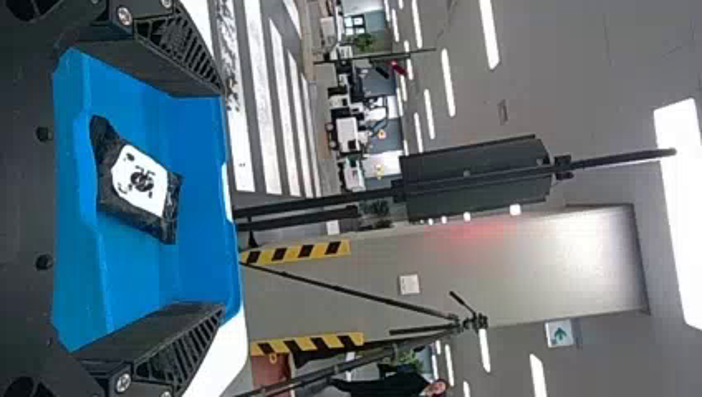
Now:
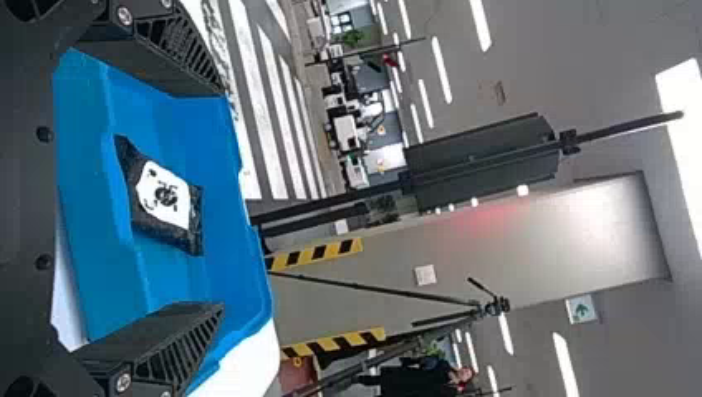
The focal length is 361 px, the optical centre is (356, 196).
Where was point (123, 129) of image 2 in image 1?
[104, 112]
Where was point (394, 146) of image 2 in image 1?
[394, 152]
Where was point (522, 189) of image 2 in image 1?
[514, 208]
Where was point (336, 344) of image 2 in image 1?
[314, 345]
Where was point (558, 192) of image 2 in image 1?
[549, 216]
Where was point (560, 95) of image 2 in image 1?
[561, 120]
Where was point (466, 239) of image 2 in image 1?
[453, 252]
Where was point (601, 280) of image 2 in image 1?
[582, 307]
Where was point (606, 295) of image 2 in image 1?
[585, 321]
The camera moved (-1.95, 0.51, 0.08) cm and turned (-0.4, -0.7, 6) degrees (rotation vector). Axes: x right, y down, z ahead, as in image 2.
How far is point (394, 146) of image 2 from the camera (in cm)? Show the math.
In image 1: (394, 152)
Lens distortion: small
Corrected for the turn = (394, 152) rotated by (0.4, 0.7, -6) degrees = (394, 145)
Disparity in y = 145 - 146 = -1 px, too small to triangulate
Depth ~ 984.0 cm
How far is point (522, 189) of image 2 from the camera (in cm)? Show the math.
In image 1: (514, 208)
Lens distortion: small
Corrected for the turn = (514, 208) rotated by (0.4, 0.7, -6) degrees = (520, 189)
Disparity in x = 520 - 522 = -2 px, too small to triangulate
Depth ~ 423.3 cm
